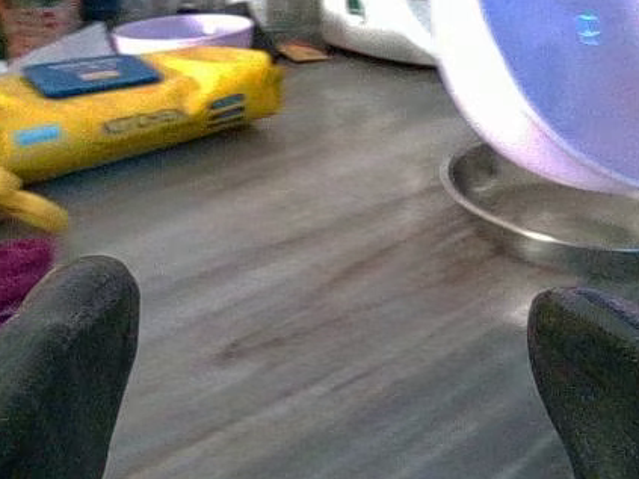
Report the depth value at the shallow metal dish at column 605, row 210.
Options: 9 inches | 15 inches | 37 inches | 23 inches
15 inches

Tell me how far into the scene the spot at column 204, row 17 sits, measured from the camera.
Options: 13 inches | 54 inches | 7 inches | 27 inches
27 inches

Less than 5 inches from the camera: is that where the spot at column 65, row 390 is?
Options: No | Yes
Yes

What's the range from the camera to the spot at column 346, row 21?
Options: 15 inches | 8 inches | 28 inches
28 inches

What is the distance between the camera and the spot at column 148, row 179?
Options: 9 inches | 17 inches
17 inches

